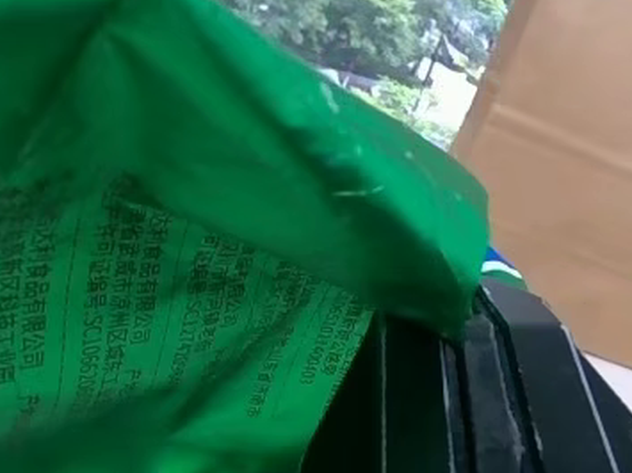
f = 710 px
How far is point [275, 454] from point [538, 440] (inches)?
2.3
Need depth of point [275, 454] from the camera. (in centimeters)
11.1
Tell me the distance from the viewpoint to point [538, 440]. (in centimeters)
6.0
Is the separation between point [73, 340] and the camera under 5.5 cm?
no
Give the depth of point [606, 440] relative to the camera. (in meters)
0.061
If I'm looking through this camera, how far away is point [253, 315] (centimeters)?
10.0
